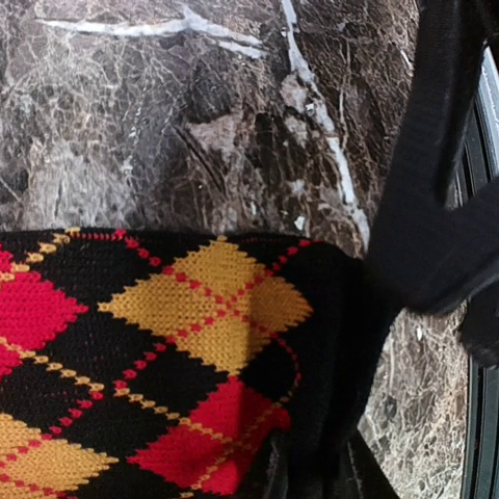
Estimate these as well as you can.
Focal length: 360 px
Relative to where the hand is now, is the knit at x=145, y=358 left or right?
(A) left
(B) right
(A)
